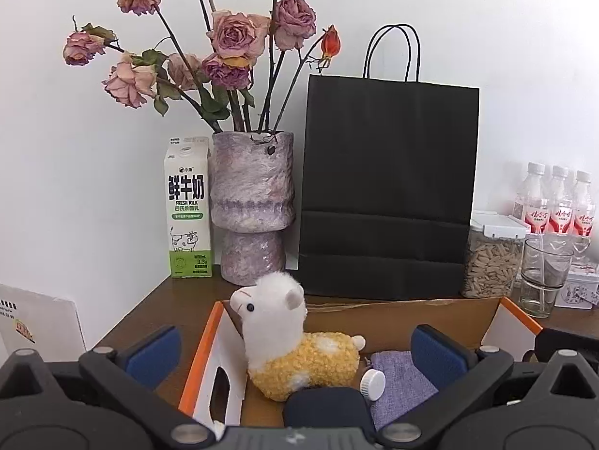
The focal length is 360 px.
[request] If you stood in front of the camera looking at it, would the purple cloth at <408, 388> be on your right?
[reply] no
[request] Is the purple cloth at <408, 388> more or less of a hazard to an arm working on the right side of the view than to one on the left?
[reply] more
